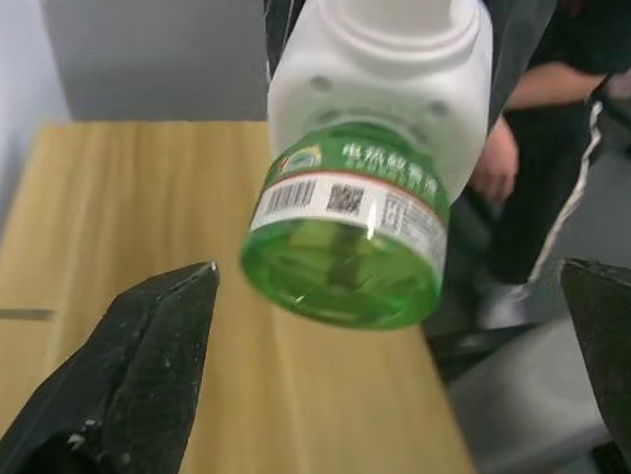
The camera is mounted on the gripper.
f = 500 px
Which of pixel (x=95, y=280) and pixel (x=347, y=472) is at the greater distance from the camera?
pixel (x=95, y=280)
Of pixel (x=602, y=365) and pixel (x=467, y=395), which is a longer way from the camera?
pixel (x=467, y=395)
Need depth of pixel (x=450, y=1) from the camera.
around 3.6 in
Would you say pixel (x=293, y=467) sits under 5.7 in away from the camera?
no
